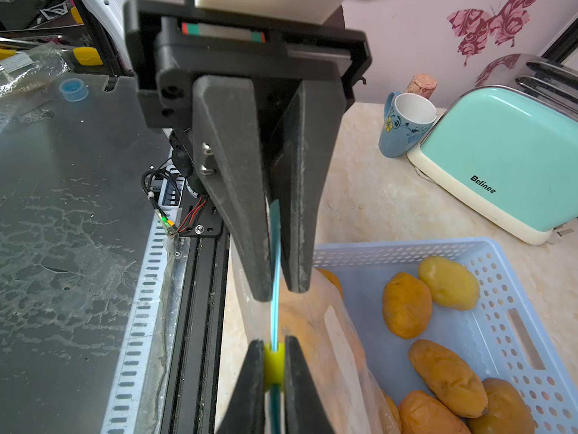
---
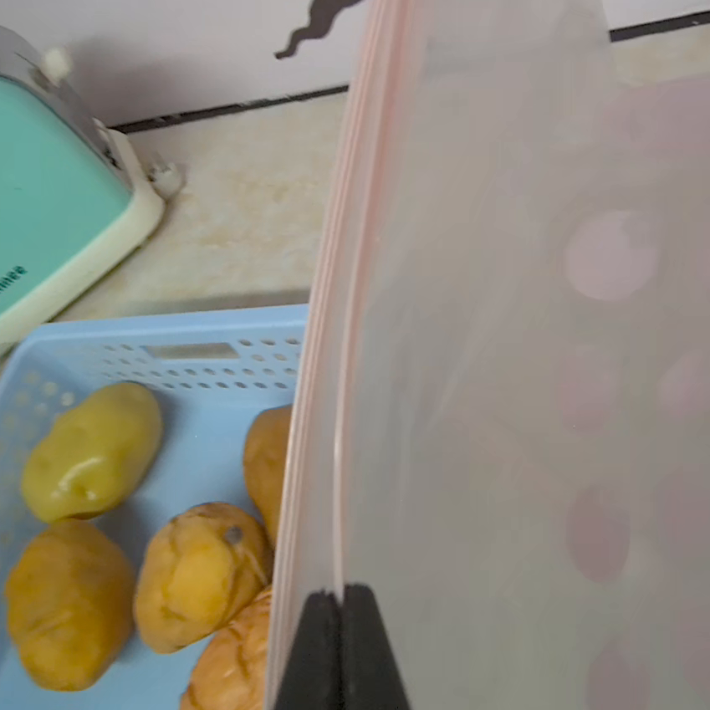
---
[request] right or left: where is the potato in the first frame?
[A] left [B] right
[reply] [B] right
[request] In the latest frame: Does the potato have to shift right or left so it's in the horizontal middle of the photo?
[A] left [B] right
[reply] [B] right
